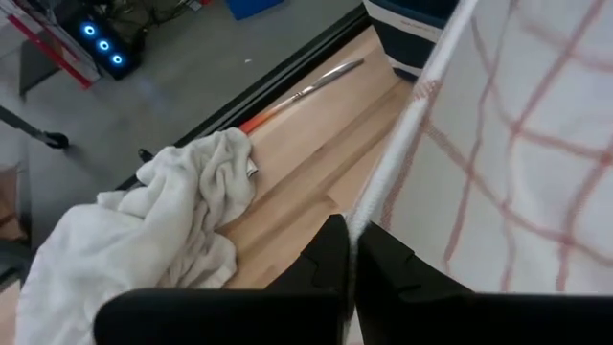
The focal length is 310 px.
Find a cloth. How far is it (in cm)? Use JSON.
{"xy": [130, 242], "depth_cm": 31.1}
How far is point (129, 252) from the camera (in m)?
0.307
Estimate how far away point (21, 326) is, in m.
0.371
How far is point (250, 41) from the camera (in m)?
2.096
